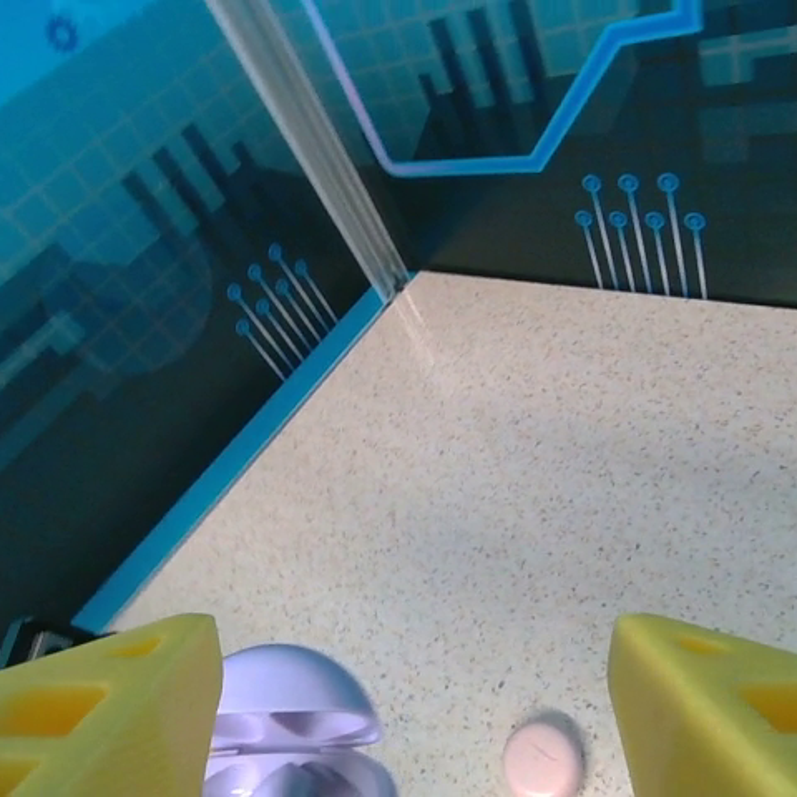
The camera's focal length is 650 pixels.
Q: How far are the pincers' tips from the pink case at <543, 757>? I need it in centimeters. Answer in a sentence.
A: The distance from the fingertips to the pink case at <543, 757> is 36 cm.
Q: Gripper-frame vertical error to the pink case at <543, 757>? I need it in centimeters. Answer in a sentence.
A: The up/down offset of the pink case at <543, 757> from the tool axis, in gripper coordinates, is 30 cm down.
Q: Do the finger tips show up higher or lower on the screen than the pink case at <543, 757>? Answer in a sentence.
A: In the image, the finger tips appear higher than the pink case at <543, 757>.
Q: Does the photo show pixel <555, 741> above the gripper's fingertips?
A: No.
